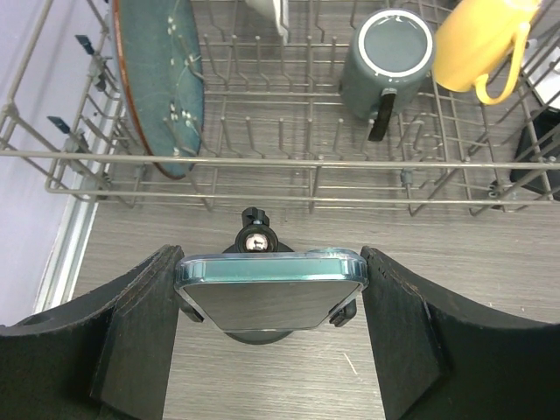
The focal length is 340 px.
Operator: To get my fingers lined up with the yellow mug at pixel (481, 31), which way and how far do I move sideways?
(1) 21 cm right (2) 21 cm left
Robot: 1
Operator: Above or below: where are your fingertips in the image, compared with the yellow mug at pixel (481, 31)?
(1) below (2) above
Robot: 1
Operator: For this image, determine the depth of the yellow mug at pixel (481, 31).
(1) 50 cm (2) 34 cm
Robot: 2
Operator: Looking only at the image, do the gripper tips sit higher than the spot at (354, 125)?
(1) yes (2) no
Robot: 2
